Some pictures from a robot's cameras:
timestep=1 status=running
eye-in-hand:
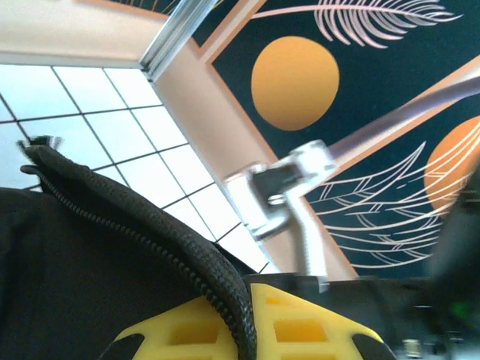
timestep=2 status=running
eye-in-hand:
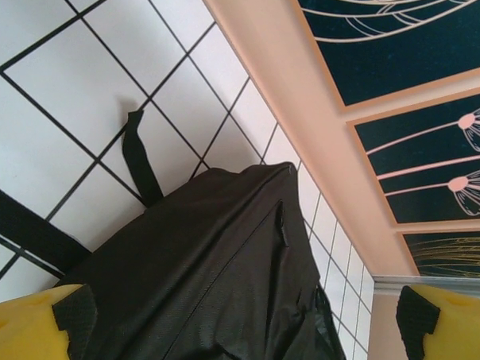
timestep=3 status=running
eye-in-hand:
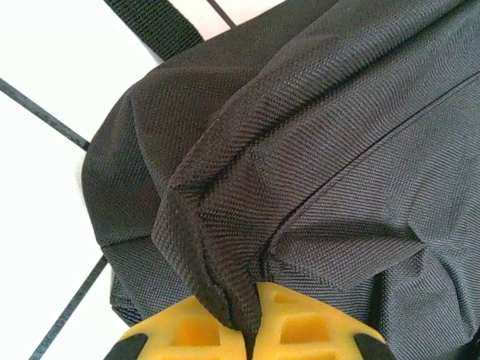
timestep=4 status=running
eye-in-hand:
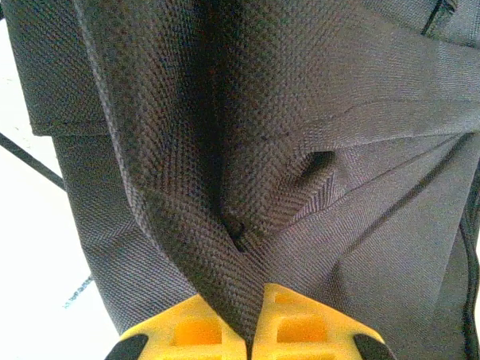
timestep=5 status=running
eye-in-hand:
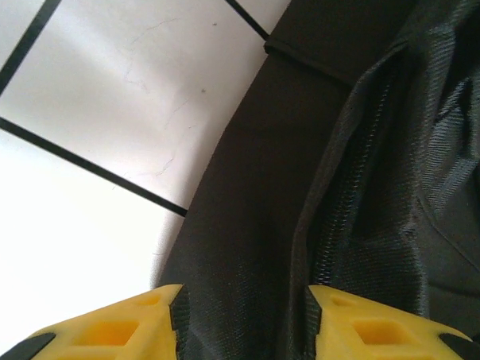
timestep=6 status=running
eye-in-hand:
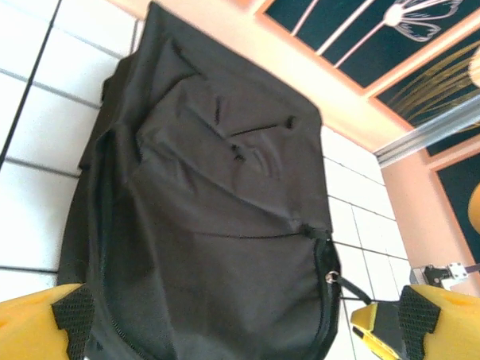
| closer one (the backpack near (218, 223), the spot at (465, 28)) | the backpack near (218, 223) |
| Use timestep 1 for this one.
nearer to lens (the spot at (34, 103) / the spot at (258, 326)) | the spot at (258, 326) |
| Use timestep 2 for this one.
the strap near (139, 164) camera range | 33 centimeters |
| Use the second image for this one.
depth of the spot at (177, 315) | 21 centimeters |
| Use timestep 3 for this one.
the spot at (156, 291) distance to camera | 12 centimeters |
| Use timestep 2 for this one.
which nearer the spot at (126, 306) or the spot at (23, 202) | the spot at (126, 306) |
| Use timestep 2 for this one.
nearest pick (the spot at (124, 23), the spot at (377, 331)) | the spot at (124, 23) |
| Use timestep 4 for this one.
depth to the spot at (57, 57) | 10 centimeters |
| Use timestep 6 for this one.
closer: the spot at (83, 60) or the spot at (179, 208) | the spot at (179, 208) |
